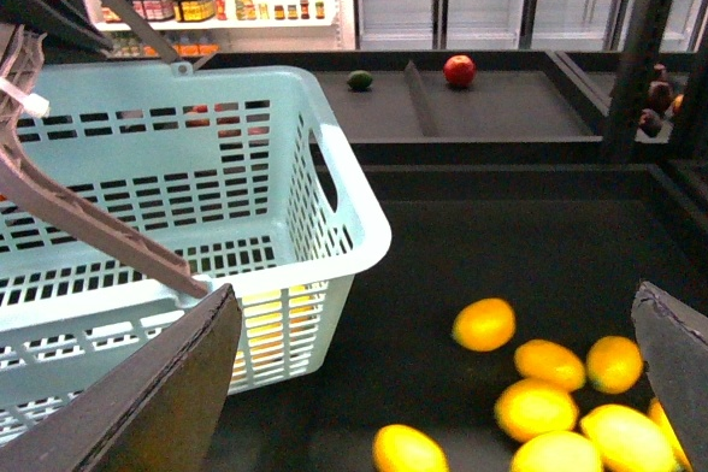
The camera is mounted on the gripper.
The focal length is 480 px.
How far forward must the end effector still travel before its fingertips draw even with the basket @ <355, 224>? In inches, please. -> 8.3 inches.
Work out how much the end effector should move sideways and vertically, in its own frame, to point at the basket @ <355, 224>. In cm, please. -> Left by 3.0 centimetres and down by 12.5 centimetres.
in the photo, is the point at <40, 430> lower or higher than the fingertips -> Lower.
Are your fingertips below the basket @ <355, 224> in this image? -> Yes.
